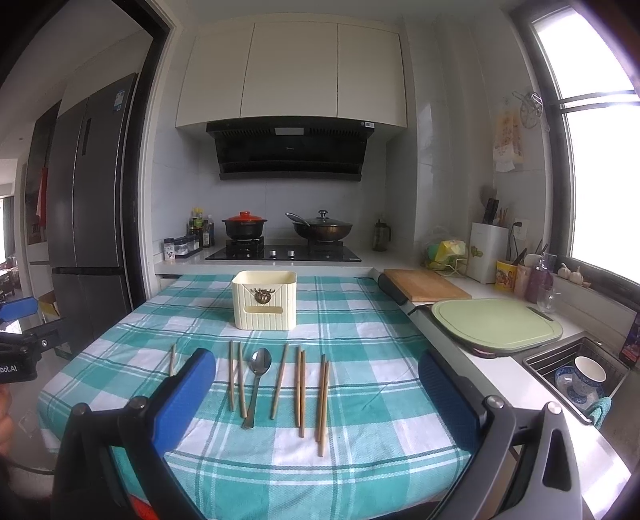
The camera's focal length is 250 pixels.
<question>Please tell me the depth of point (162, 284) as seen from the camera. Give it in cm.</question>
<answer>Roughly 104.0 cm.</answer>
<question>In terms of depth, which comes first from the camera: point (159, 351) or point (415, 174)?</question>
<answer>Point (159, 351).</answer>
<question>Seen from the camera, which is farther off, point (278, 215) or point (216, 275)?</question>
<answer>I'd go with point (278, 215).</answer>
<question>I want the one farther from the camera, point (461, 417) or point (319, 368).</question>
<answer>Point (319, 368) is deeper.</answer>
